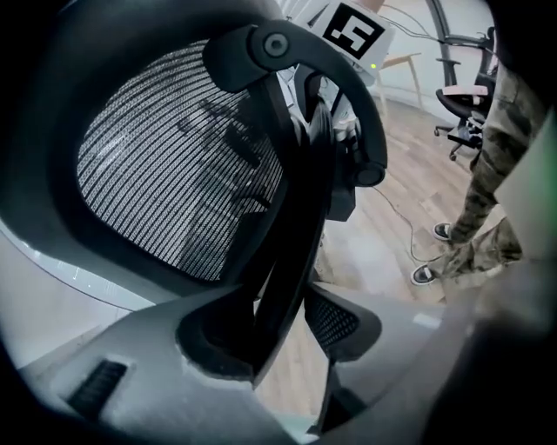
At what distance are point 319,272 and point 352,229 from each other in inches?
15.73

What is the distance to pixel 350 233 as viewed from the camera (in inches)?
35.72

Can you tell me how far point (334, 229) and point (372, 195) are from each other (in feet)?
1.400

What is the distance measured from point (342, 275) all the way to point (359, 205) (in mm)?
566

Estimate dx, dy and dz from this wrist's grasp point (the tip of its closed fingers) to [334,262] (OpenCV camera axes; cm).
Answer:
(39.5, 24.5, 76.7)

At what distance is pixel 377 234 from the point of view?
2.568ft

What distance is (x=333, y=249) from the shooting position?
92.9 cm

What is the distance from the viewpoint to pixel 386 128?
110.6 centimetres

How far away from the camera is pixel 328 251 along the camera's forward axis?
94.2cm

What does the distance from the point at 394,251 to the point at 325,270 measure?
483 millimetres

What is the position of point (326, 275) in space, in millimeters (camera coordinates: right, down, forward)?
(344, 395, 863)

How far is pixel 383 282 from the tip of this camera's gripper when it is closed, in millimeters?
879

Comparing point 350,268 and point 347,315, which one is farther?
point 350,268

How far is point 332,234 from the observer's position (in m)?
0.991

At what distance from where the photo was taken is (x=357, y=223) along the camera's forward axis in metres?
0.905

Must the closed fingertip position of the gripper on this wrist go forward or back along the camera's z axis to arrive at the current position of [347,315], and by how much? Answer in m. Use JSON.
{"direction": "back", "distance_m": 0.052}

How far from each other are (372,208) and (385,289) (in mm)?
590

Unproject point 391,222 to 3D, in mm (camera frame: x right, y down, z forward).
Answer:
(787, 16, 752)

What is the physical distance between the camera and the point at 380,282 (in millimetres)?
638

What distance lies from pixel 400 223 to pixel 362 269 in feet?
1.373

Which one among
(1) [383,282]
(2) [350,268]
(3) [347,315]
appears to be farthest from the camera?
(2) [350,268]

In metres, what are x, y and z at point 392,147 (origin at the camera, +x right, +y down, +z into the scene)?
(1.152, -0.746, 0.979)

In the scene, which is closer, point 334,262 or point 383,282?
point 383,282

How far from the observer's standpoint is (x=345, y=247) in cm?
87.9

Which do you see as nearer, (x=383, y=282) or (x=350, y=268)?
(x=383, y=282)

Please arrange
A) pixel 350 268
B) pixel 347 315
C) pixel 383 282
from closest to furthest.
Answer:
pixel 347 315 → pixel 383 282 → pixel 350 268
